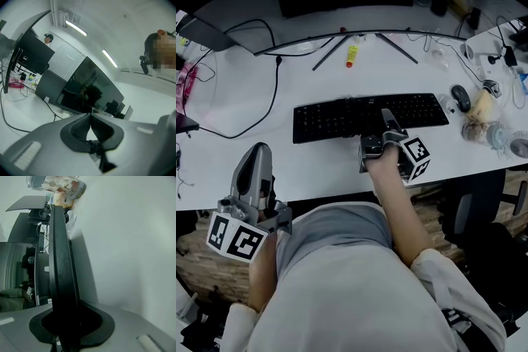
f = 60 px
Relative to the camera, is the spot at pixel [129, 284] farther off than the spot at pixel [46, 292]?
[A] No
[B] Yes
A
Report the depth value at the spot at pixel [64, 244].
[A] 18.2 centimetres
[B] 4.5 centimetres
[C] 2.3 centimetres
[D] 9.1 centimetres
D
Which of the spot at pixel [112, 292] or the spot at pixel [97, 251] is the shorter distance from the camera?
[A] the spot at pixel [97, 251]
[B] the spot at pixel [112, 292]
B
distance the spot at pixel [46, 292] and the black monitor at pixel [61, 265]
[A] 34.2 centimetres
[B] 21.4 centimetres
A
What depth would a depth sensor at the camera report for the black monitor at pixel [61, 265]?
[A] 2.2 centimetres
[B] 7.8 centimetres
[C] 4.1 centimetres
[D] 1.1 centimetres
B
Estimate depth: the spot at pixel [36, 280].
[A] 97.3 centimetres
[B] 21.8 centimetres
[C] 205.6 centimetres
[D] 46.1 centimetres
B
How far is the spot at pixel [109, 290] from me, looking through this camera?
[A] 15.8 centimetres
[B] 10.1 centimetres
[C] 6.4 centimetres
[D] 24.7 centimetres
B
